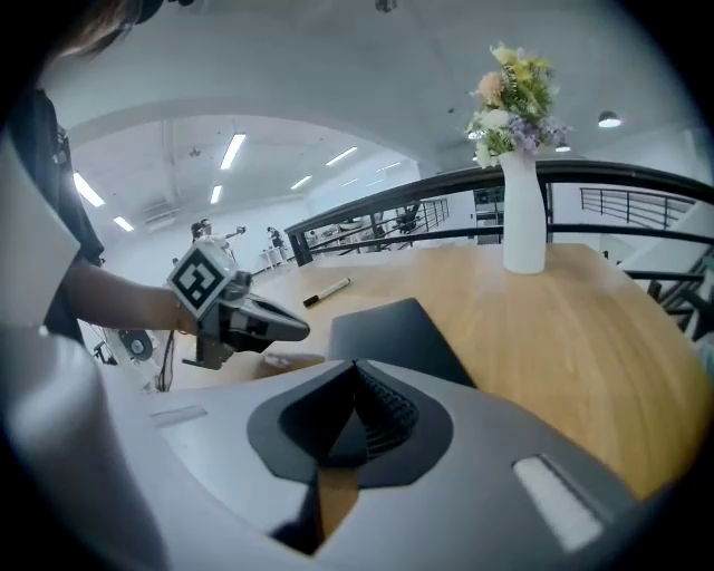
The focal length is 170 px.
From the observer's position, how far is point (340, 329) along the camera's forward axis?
0.255 metres

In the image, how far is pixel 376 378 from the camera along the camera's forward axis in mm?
81

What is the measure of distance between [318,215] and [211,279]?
0.984 m

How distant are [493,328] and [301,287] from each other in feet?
1.762

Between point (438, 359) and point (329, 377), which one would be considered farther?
point (438, 359)

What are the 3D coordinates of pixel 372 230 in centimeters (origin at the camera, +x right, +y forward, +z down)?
(22.8, 251.7, -74.4)

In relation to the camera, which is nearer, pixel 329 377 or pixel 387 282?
pixel 329 377

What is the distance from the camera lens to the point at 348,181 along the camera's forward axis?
5.259 m

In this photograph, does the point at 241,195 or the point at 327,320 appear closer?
the point at 327,320

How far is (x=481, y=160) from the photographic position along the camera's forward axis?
0.881 feet

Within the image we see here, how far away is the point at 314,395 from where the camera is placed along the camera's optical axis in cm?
6.9

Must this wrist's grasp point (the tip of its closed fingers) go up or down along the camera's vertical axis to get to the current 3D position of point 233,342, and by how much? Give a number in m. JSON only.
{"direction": "down", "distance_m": 0.035}

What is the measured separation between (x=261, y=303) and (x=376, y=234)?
2.292m

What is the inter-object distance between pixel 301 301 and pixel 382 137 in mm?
3121

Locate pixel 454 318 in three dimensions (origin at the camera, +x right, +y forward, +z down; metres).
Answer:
(0.145, 0.227, 0.059)

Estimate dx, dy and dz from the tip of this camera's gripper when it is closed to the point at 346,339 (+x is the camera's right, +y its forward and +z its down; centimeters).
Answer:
(-0.8, 11.8, 3.0)

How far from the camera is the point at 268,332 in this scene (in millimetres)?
201

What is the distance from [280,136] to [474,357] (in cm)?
461.2

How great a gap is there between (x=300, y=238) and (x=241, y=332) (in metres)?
1.205

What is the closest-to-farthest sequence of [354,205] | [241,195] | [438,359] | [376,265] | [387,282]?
[438,359]
[387,282]
[376,265]
[354,205]
[241,195]

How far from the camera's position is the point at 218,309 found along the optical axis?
0.523 ft

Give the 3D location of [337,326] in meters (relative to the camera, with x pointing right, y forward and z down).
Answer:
(-0.032, 0.267, 0.077)

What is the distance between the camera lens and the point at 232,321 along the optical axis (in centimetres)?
17.7

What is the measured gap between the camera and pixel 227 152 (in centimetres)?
211.4

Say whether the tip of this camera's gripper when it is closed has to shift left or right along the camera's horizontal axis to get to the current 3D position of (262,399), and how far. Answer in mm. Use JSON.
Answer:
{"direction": "left", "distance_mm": 33}

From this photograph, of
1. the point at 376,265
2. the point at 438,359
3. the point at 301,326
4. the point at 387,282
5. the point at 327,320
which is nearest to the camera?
the point at 438,359

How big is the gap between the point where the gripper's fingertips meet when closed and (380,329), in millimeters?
124
